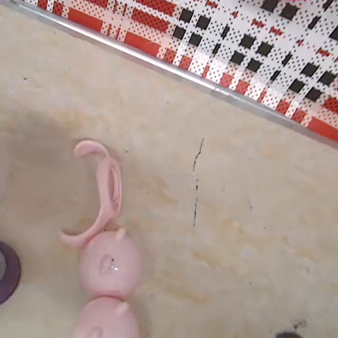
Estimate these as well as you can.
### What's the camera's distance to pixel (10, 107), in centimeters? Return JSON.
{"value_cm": 48.8}

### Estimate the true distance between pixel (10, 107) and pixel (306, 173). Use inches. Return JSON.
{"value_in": 18.5}

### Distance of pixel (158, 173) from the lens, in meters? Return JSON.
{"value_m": 0.525}

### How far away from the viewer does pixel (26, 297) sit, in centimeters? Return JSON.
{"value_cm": 36.5}

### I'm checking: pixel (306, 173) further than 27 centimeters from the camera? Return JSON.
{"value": true}

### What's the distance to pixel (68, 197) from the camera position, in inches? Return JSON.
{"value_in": 17.7}

